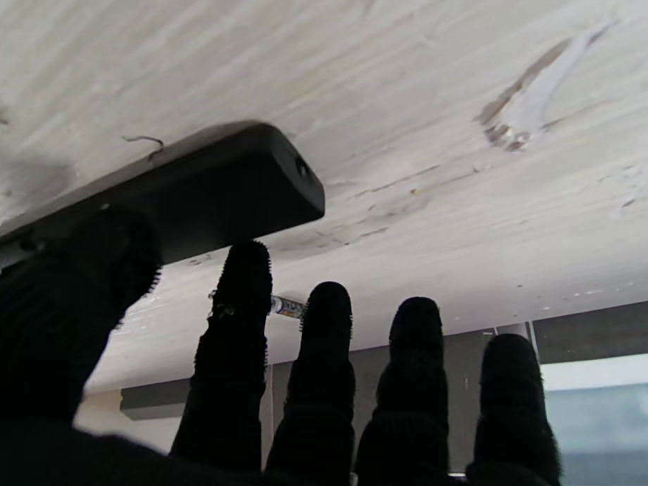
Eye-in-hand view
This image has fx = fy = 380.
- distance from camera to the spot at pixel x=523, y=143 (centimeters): 12.3
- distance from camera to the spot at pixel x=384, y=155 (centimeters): 11.9
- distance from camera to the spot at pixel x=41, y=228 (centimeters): 11.9
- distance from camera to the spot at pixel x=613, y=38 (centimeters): 9.1
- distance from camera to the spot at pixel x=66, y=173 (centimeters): 10.4
